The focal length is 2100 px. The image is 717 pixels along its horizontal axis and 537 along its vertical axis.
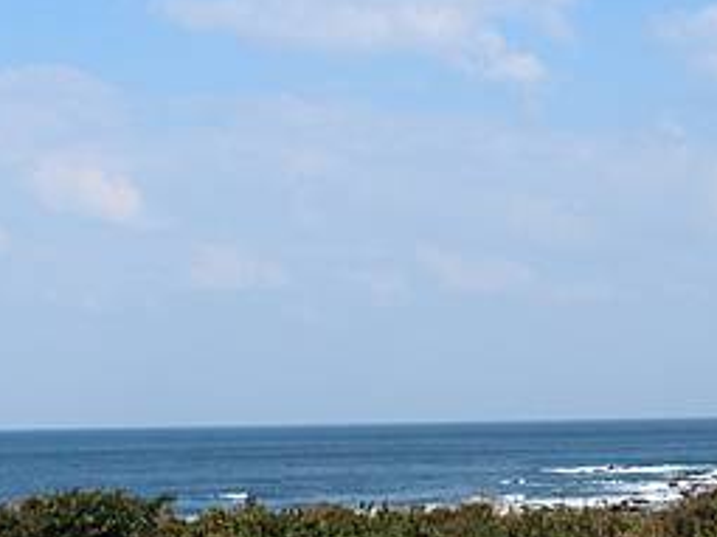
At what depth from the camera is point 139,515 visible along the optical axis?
969 inches

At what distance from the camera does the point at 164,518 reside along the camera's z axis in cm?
2548

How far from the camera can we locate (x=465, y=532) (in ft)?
83.0

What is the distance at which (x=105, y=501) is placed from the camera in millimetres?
24683

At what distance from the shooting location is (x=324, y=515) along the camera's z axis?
26.2 m

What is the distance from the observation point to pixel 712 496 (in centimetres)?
2631

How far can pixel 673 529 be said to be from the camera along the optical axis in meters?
24.0

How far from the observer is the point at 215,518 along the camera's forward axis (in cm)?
2623
